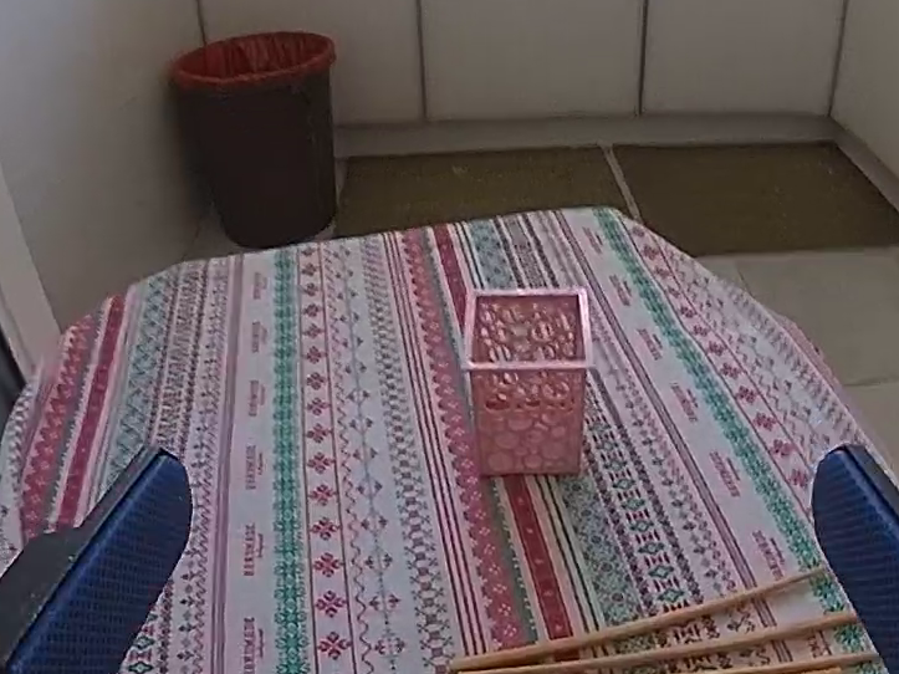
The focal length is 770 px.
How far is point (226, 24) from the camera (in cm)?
127.4
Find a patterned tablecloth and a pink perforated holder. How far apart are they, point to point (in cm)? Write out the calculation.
Patterned tablecloth: pixel (308, 550), depth ~ 43.8 cm
Pink perforated holder: pixel (526, 382), depth ~ 44.2 cm
Difference in the image plane ~ 17.3 cm
Depth difference = 44.2 - 43.8 = 0.4 cm
Distance = sqrt(difference in the image plane**2 + depth difference**2) = sqrt(17.3**2 + 0.4**2) = 17.3 cm
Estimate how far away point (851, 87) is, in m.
1.35
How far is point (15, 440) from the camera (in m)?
0.44
